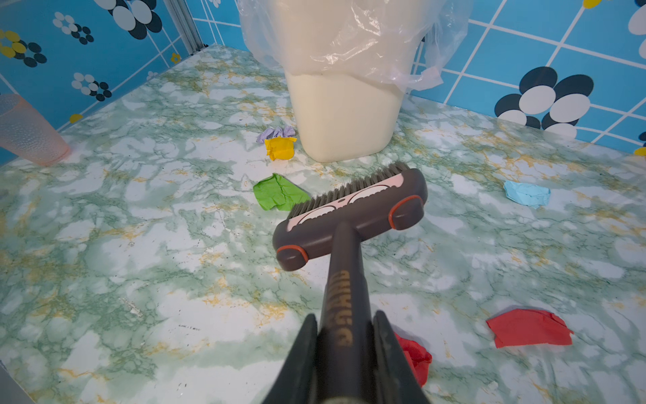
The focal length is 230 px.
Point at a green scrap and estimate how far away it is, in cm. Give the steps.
Position in the image: (274, 191)
Edge pixels: (259, 204), (294, 184)
Size in pixels = sqrt((294 - 259)^2 + (204 - 184)^2) = 40 px
Actual size: about 6.4 cm
Distance = focal length * actual size / size in pixels = 230 * 6.4 / 40 = 36.8 cm
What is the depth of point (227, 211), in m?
0.370
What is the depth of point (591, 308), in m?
0.288
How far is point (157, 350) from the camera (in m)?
0.263
